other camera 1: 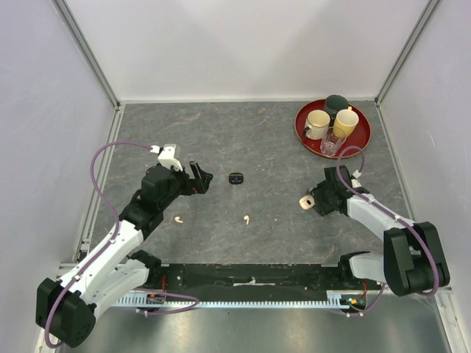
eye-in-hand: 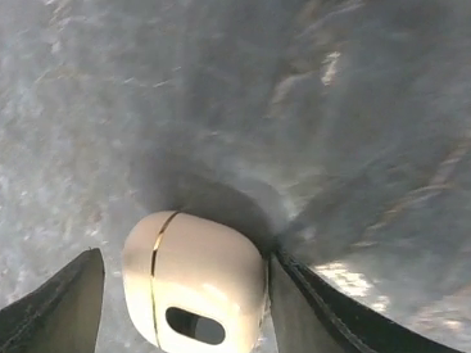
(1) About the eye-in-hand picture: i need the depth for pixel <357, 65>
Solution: around 113 mm
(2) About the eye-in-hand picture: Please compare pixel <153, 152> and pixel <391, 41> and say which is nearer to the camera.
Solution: pixel <391, 41>
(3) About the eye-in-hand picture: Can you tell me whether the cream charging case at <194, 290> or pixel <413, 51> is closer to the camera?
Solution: pixel <413, 51>
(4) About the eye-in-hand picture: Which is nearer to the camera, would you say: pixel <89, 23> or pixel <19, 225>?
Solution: pixel <89, 23>
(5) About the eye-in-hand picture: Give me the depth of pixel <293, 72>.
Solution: around 119 mm
